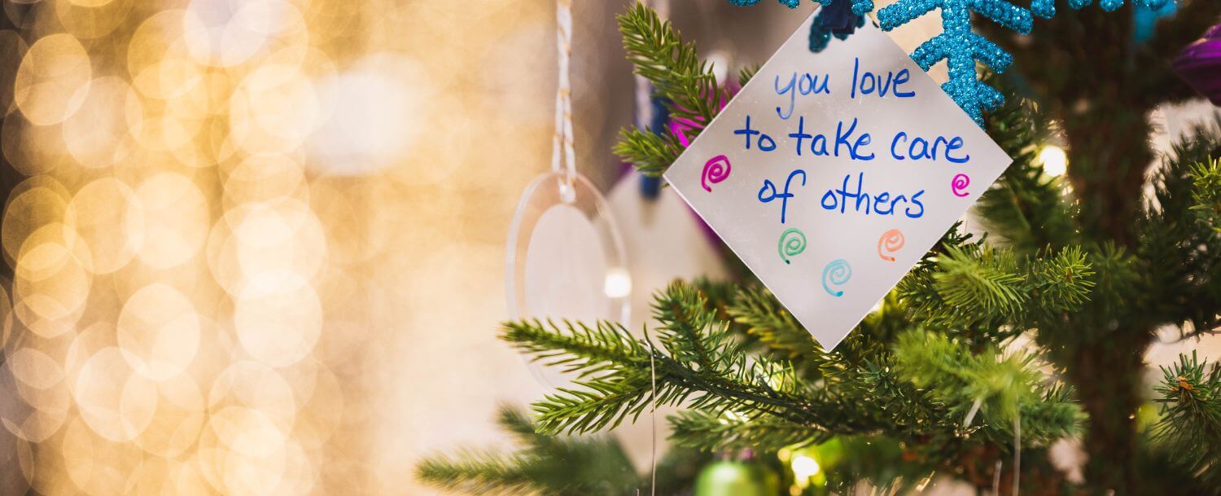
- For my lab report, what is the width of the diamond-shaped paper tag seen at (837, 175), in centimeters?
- Approximately 7.1 centimeters
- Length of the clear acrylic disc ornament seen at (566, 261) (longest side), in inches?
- Approximately 3.2 inches
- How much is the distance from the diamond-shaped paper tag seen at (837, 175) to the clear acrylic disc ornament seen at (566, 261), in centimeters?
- Approximately 14.7 centimeters
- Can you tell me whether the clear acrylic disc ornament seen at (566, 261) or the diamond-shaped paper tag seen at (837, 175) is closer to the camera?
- The diamond-shaped paper tag
